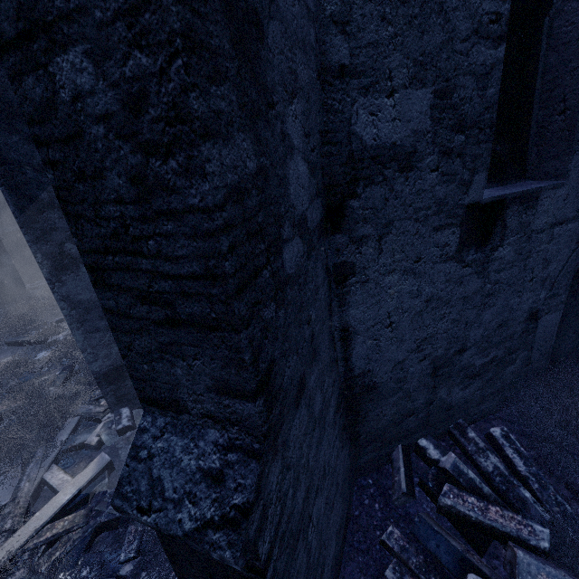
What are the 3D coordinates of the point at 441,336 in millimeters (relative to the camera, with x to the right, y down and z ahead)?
(1523, 477, 2910)

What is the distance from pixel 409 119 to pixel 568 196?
209 cm

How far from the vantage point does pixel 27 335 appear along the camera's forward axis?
7.02m

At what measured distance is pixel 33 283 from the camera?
1173 centimetres

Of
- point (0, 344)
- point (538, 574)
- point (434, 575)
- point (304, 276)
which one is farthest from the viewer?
point (0, 344)

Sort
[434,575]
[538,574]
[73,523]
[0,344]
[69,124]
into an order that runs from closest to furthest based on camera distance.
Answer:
[69,124] → [538,574] → [434,575] → [73,523] → [0,344]

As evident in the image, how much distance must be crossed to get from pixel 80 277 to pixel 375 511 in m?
4.39

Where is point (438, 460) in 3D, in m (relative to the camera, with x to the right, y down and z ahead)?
(1.62, 1.86, 3.14)

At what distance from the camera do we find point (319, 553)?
1.99m

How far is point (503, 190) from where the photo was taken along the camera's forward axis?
2.73 m

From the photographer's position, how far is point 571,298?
3457 mm

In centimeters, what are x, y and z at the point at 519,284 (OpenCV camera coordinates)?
(242, -5, 305)

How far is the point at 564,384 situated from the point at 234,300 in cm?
469

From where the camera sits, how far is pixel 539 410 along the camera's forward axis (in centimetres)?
329

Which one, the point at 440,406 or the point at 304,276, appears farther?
the point at 440,406

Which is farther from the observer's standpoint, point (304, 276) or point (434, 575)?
point (434, 575)

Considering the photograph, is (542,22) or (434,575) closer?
(434,575)

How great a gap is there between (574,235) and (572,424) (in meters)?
2.09

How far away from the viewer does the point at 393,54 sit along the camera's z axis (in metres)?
1.85

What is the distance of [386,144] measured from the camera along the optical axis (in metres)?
2.04

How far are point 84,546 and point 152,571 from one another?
718mm

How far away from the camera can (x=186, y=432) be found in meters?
1.18

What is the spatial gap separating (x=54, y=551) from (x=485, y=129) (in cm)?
543
